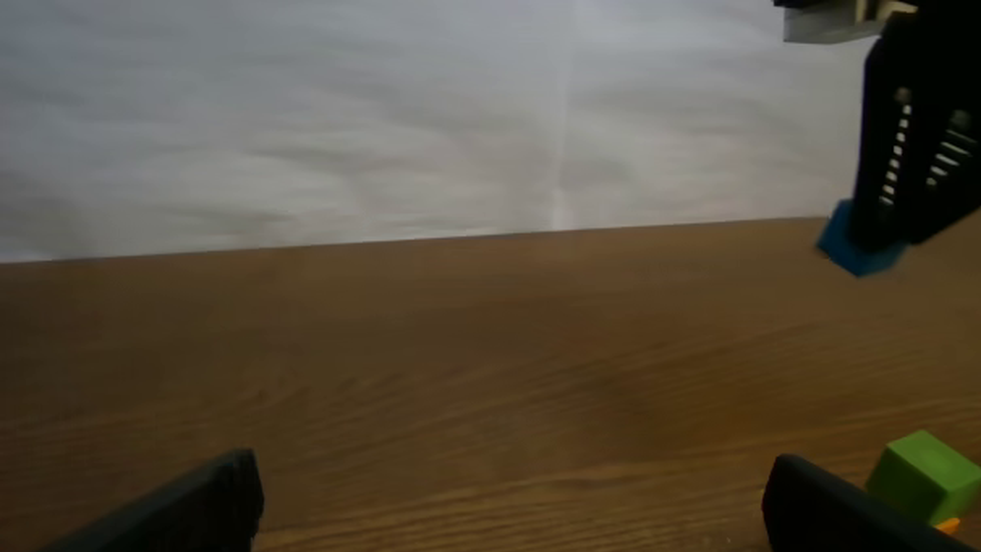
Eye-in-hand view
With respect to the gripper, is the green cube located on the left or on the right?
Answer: The green cube? right.
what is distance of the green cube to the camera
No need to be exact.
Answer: The depth is 25 cm.
